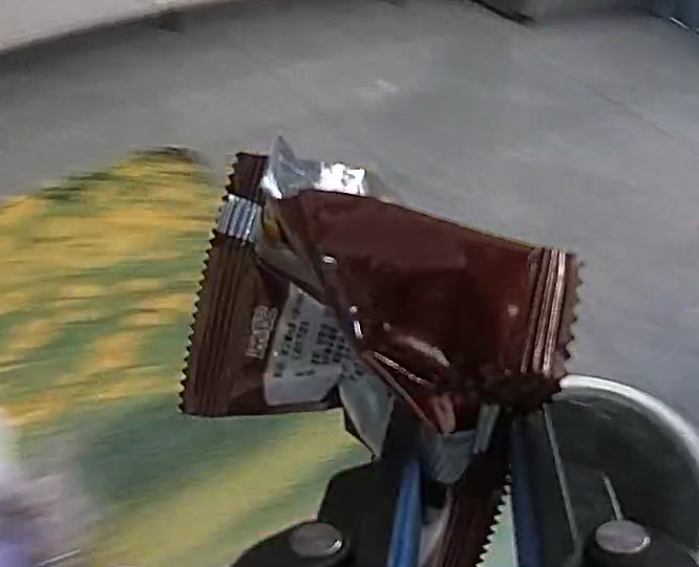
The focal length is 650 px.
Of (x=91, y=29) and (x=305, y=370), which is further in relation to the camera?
(x=91, y=29)

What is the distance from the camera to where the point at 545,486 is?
0.291 ft

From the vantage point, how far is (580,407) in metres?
0.598

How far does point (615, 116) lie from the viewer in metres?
1.618

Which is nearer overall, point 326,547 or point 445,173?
point 326,547

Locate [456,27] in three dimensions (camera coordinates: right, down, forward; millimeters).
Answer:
(330, -838, 1977)

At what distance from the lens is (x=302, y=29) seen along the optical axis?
1849 millimetres

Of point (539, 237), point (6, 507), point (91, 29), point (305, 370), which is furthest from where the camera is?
point (91, 29)

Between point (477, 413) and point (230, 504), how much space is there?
0.683 feet

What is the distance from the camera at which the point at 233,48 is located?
1720 millimetres

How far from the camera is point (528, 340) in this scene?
0.101 m

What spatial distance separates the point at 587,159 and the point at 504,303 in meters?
1.457

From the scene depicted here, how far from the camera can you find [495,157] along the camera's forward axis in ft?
4.568

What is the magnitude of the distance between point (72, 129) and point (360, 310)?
1.463 meters

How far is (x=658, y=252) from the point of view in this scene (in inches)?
47.10

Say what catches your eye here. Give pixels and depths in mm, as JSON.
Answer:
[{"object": "white-rimmed round bin", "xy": [647, 443], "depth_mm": 579}, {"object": "crumpled brown snack wrapper", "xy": [374, 318], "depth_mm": 111}]

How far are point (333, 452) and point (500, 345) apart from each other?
218mm

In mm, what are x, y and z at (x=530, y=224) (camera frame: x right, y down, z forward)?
(353, -115, 1227)
